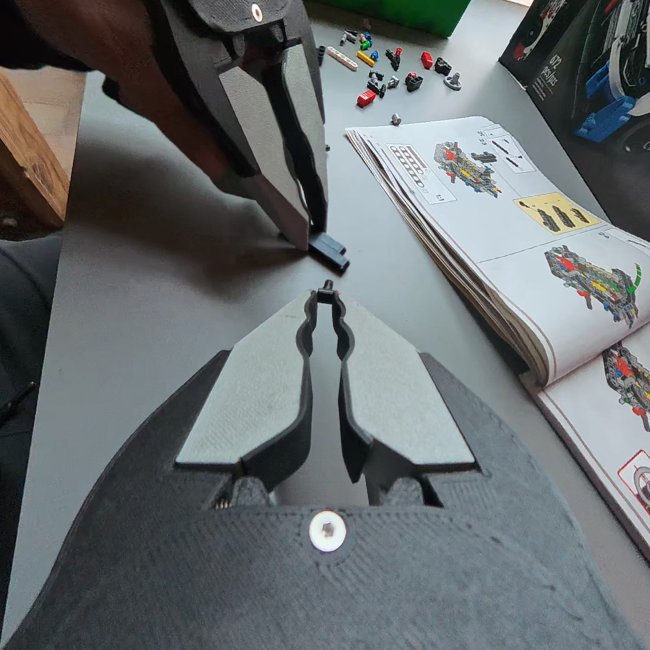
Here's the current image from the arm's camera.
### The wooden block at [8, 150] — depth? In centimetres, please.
That's 67.8 centimetres.

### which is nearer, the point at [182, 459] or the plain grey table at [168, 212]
Pretty sure it's the point at [182, 459].

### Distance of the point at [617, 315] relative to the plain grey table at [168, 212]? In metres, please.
It's about 0.321 metres.

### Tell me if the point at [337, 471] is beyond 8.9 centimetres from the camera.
yes

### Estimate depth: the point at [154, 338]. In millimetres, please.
163 millimetres from the camera.

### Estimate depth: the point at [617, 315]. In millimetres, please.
Close to 217 millimetres.

